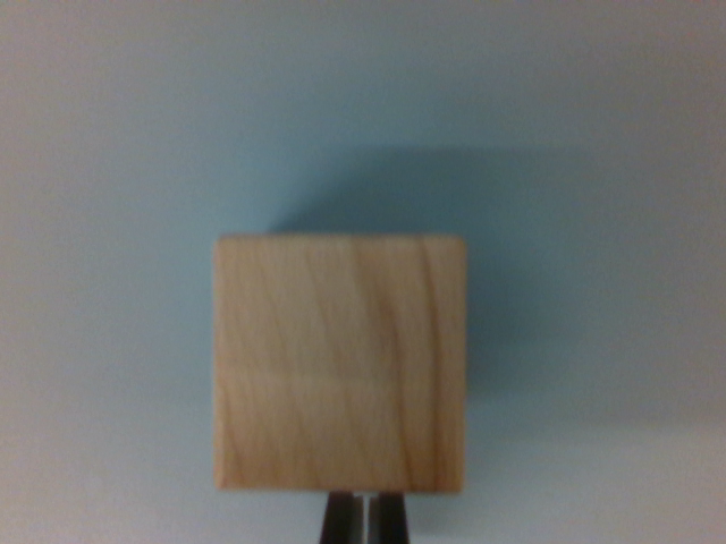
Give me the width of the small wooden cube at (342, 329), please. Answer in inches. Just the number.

1.7

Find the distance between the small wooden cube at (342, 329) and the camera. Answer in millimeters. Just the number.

118

